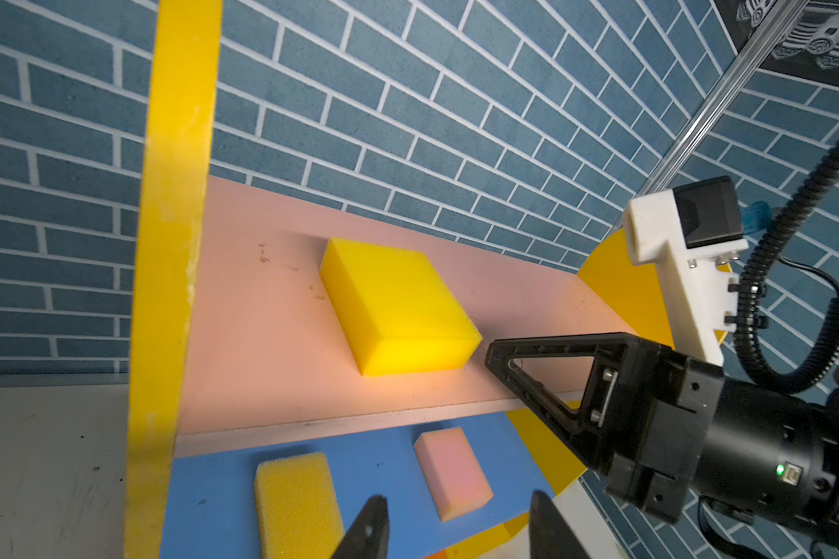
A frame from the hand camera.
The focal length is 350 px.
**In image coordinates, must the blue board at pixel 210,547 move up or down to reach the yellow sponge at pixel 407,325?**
Up.

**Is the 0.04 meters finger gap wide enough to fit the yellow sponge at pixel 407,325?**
No.

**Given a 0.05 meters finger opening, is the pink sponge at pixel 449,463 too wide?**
Yes.

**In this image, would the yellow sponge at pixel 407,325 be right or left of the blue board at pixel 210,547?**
Right.

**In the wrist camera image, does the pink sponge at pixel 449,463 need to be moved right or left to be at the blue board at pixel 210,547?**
Left.

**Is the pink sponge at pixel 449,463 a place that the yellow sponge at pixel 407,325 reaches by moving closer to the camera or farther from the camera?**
Farther.

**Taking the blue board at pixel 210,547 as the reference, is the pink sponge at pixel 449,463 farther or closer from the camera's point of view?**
Farther.

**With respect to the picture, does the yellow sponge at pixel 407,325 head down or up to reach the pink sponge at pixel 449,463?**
Down.

